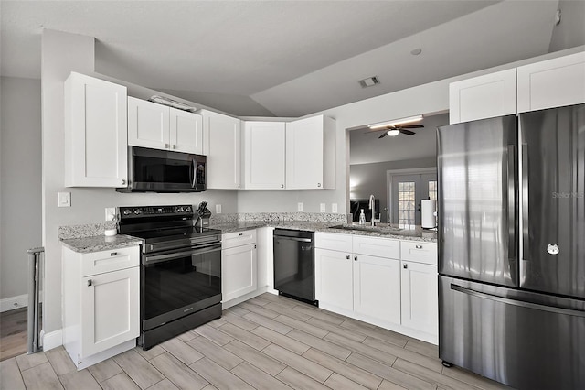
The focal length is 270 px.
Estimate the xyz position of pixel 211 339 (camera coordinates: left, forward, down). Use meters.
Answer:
(0.75, 2.45, 1.33)

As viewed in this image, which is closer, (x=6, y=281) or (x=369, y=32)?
(x=369, y=32)

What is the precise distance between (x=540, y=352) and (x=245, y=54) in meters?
3.44

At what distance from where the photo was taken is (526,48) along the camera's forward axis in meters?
2.74

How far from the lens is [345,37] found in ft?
8.59

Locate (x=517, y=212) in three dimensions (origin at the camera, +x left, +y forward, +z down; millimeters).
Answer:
(-1445, 1700, 114)

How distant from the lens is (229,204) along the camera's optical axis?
3896 millimetres

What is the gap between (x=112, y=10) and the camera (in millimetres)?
2109

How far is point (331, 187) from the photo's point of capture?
142 inches

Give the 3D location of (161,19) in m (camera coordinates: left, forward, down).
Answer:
(1.11, 2.25, -1.48)

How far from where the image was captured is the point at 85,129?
2.27 m

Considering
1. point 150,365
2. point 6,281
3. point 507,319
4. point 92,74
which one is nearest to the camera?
point 507,319

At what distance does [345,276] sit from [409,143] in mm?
4702

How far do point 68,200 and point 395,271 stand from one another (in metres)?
3.05

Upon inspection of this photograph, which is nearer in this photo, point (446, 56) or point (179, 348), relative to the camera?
point (179, 348)

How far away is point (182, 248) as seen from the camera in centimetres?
251

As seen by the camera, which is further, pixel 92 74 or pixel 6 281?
pixel 6 281

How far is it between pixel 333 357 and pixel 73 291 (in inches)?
84.1

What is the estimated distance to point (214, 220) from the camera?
3.68 m

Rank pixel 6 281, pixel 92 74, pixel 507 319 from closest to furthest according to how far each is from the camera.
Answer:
pixel 507 319 → pixel 92 74 → pixel 6 281

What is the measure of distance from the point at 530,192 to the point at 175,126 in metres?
3.10

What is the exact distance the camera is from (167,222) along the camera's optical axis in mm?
3029

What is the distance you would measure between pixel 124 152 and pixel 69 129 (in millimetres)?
449
